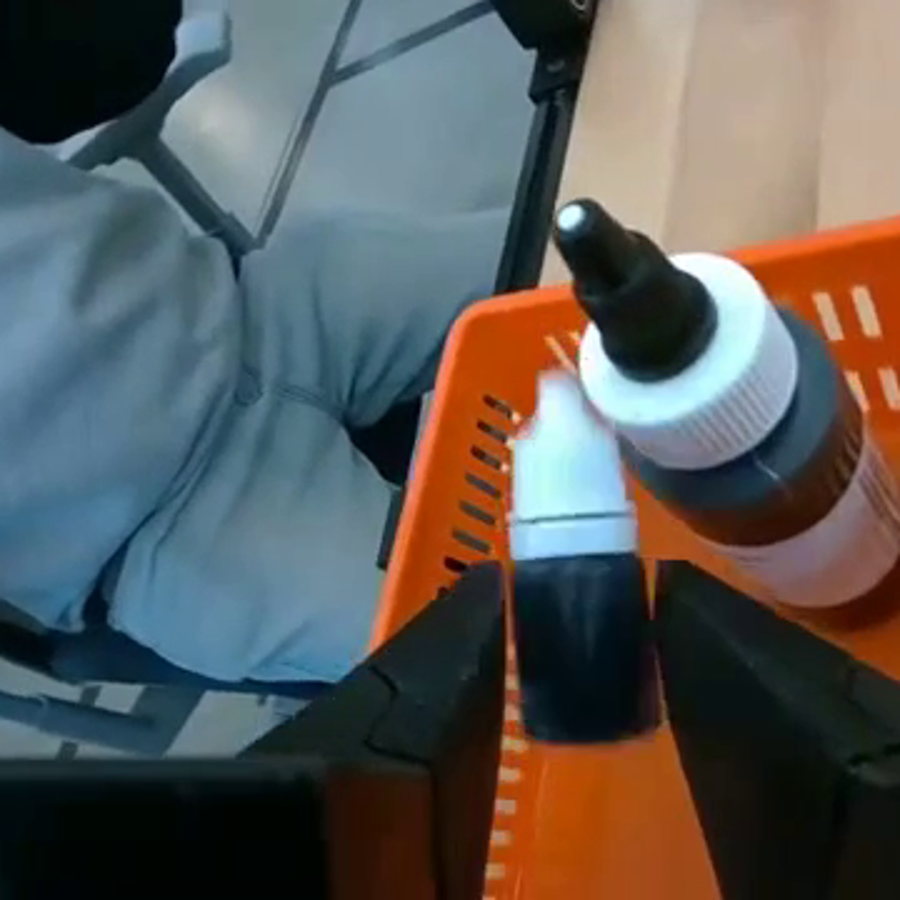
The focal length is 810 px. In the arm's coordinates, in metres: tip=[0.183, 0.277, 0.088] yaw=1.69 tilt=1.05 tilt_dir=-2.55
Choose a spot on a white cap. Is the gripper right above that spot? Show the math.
White cap: at (568, 471)
Where the gripper would land: (813, 711)
Error right in the picture ≈ 0.010 m, after correcting for the viewing angle (in raw pixels, the point is left of the landing spot)
Error up in the picture ≈ 0.009 m
Picture right, in the arm's axes = (cos(yaw), sin(yaw)) = (cos(1.69), sin(1.69)) = (-0.119, 0.993)
Picture up, in the arm's axes = (-sin(yaw), cos(yaw)) = (-0.993, -0.119)
Move = error right * picture right + error up * picture up = 0.010 * (-0.119, 0.993) + 0.009 * (-0.993, -0.119) = (-0.010, 0.009) m
New position = tip + move = (0.183, 0.277) + (-0.010, 0.009) = (0.173, 0.286) m
Distance to move = sqrt((-0.010)^2 + 0.009^2) = 0.013 m
Lined up (within 0.02 m)? 0.013 < 0.02, so yes
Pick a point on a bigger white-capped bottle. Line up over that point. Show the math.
Bigger white-capped bottle: at (746, 451)
Where the gripper would land: (813, 711)
Error right in the picture ≈ 0.023 m, after correcting for the viewing angle (in raw pixels, the point is left of the landing spot)
Error up in the picture ≈ 0.017 m
Picture right, in the arm's axes = (cos(yaw), sin(yaw)) = (cos(1.69), sin(1.69)) = (-0.119, 0.993)
Picture up, in the arm's axes = (-sin(yaw), cos(yaw)) = (-0.993, -0.119)
Move = error right * picture right + error up * picture up = 0.023 * (-0.119, 0.993) + 0.017 * (-0.993, -0.119) = (-0.020, 0.021) m
New position = tip + move = (0.183, 0.277) + (-0.020, 0.021) = (0.163, 0.298) m
Distance to move = sqrt((-0.020)^2 + 0.021^2) = 0.029 m
Lined up already (within 0.02 m)? 0.029 >= 0.02, so no
